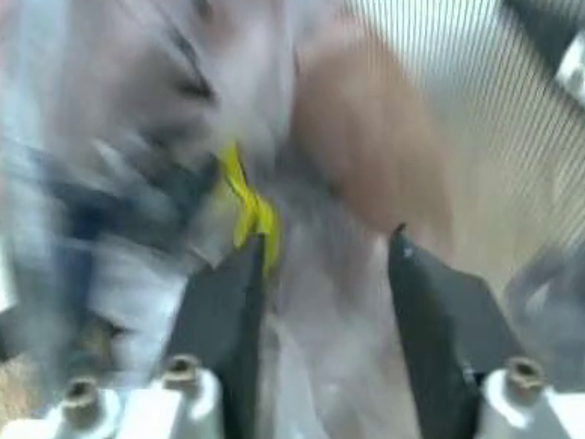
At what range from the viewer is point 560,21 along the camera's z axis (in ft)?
0.682

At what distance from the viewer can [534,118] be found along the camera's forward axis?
22.3 centimetres

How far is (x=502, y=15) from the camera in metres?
0.222

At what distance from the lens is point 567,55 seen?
0.204 meters

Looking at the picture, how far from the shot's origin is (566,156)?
215 millimetres

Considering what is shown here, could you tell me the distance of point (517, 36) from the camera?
22.2 cm
